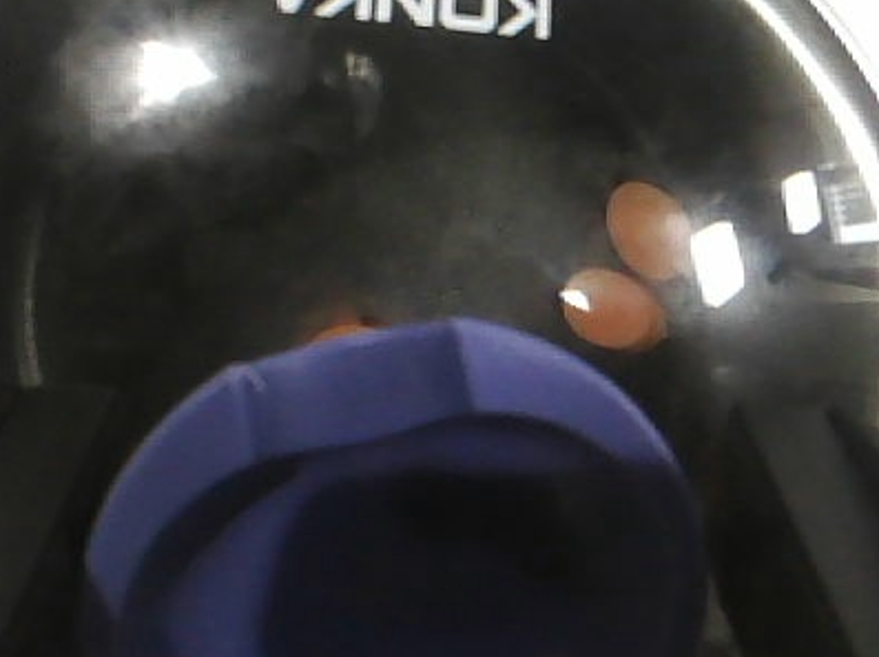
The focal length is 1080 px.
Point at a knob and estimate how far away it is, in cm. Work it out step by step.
Position in the image: (395, 569)
Opposite edges: (87, 559), (702, 559)
Size in pixels = 702 − 87 = 615 px
Actual size ≈ 5.2 cm
Distance from the camera = focal length × actual size ÷ size in pixels = 1080 × 5.2 ÷ 615 = 9.1 cm
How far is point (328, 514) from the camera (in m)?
0.089
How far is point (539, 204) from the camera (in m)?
0.232
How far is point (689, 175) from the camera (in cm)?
22.8
